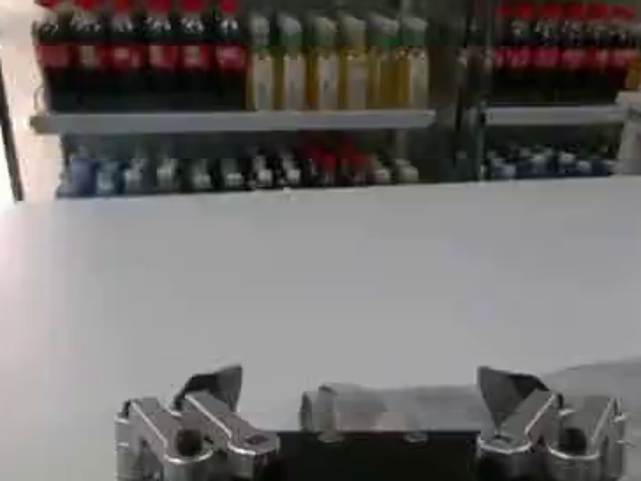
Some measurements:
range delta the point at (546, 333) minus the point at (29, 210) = -169 millimeters
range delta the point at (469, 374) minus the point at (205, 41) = -920 millimeters
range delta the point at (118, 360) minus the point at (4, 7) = -1141 millimeters
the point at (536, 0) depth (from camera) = 1468 millimeters
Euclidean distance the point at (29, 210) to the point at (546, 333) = 443 millimeters
